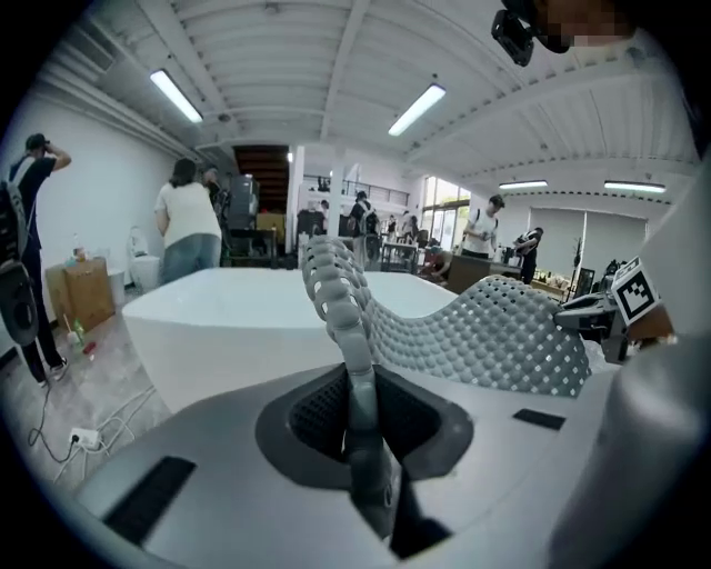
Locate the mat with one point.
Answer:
(444, 328)

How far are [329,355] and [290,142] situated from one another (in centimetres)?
364.5

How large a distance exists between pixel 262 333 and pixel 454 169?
16.133ft

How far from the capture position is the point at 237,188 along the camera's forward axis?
258.6 centimetres

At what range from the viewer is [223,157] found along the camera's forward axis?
8.945ft

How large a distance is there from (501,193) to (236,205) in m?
6.98

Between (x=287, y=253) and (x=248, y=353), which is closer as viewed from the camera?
(x=248, y=353)

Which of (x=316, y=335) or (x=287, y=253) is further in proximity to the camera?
(x=287, y=253)

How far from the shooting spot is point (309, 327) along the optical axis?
0.41 meters

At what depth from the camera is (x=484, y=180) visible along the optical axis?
313.0 cm

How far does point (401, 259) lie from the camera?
384.5 cm

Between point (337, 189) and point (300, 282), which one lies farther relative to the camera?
point (337, 189)

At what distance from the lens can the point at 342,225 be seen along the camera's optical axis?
11.427ft

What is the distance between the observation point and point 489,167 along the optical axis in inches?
108.01

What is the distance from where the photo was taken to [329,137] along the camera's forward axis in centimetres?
255.6

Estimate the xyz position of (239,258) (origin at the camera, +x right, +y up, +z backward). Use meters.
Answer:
(-2.155, 0.432, -2.638)

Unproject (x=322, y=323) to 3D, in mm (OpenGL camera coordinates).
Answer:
(-96, -110, -431)

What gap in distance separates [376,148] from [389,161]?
0.43 meters
